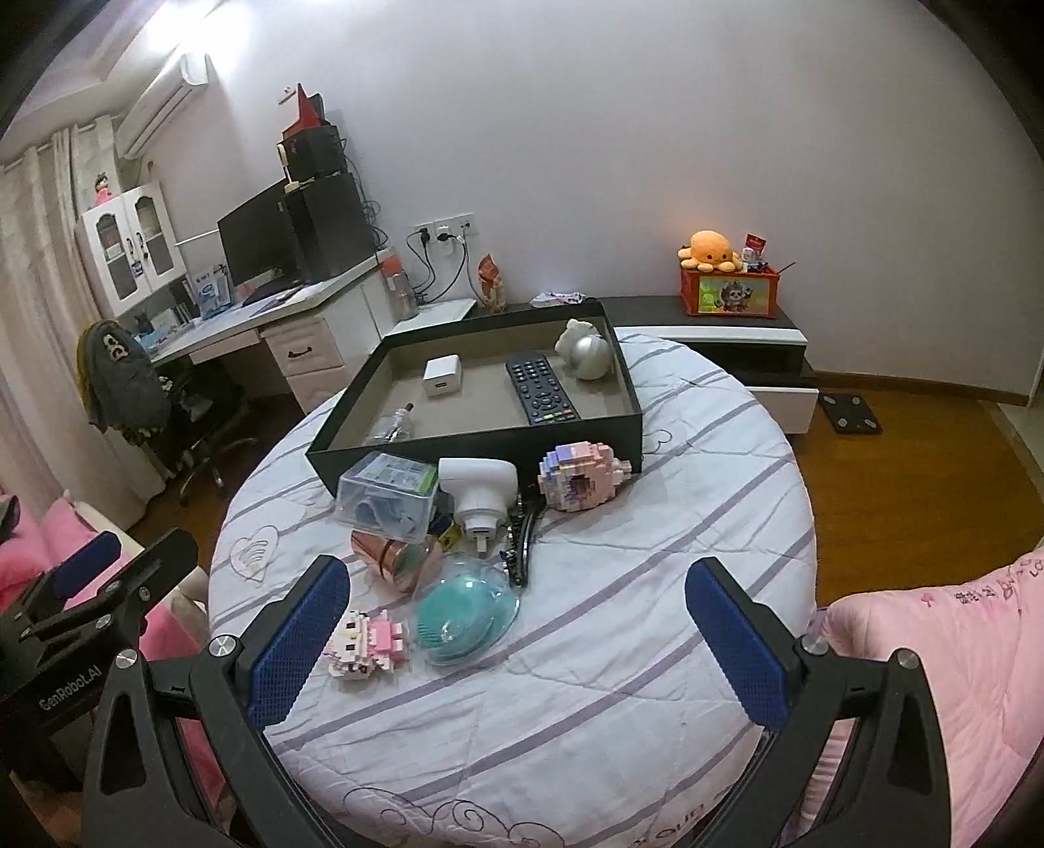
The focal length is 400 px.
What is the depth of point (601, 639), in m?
0.208
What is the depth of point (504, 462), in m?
0.286
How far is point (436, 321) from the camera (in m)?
1.426
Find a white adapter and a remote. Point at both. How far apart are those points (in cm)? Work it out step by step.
White adapter: pixel (483, 487), depth ≈ 27.6 cm
Remote: pixel (541, 396), depth ≈ 38.2 cm
Difference across the image ≈ 9.0 cm
Depth difference = 38.2 - 27.6 = 10.6 cm
Distance = √(difference across the image² + depth difference²) = √(9.0² + 10.6²) = 13.9 cm
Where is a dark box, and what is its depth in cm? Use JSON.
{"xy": [480, 419], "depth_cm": 39.8}
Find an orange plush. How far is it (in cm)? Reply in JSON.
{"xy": [708, 251], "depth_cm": 104.6}
